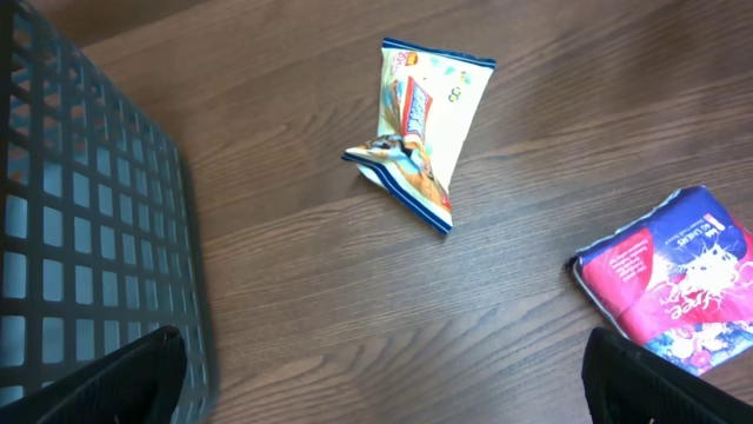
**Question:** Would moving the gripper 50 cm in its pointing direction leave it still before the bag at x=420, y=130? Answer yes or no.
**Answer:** No.

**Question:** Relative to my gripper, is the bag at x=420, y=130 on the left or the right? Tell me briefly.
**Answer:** With respect to the fingers, the bag at x=420, y=130 is located on the right.

